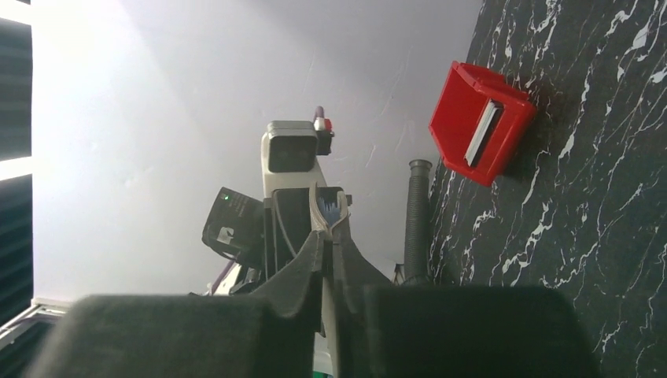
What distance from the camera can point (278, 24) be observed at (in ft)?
2.410

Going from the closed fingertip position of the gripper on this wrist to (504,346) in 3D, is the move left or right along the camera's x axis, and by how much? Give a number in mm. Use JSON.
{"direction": "right", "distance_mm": 17}

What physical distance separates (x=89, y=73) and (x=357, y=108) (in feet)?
2.023

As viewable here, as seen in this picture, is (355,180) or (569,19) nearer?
(569,19)

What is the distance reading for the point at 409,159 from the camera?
81.6cm

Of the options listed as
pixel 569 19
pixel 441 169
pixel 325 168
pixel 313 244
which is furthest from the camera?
pixel 325 168

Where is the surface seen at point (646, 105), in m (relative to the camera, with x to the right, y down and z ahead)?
(0.262, -0.073, 0.283)

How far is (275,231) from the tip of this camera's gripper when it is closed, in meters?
0.143

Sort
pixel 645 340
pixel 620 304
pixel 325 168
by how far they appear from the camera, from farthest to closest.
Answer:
pixel 325 168, pixel 620 304, pixel 645 340

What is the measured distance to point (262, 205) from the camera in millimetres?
363

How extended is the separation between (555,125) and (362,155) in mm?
466

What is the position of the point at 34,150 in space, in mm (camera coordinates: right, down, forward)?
(-732, -102, 823)

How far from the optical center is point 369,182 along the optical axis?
0.836 metres

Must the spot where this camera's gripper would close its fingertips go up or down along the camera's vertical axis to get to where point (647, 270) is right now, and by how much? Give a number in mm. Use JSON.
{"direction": "down", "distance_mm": 40}

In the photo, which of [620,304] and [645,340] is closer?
[645,340]

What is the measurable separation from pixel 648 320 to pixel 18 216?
3.008m

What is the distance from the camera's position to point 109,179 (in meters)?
0.835

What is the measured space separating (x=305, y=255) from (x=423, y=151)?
0.744 m

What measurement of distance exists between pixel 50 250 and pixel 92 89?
450 millimetres

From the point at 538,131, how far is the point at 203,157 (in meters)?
0.692

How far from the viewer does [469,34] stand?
707mm

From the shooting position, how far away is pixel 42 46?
75.6cm

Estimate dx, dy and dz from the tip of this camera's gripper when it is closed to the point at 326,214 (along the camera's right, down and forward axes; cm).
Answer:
(-0.4, -0.1, 12.6)

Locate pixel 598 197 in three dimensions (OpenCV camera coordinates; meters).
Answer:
(0.245, 0.004, 0.312)

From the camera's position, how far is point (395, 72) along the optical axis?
2.497 feet

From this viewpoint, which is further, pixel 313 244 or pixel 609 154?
pixel 609 154

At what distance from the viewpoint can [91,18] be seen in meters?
0.736
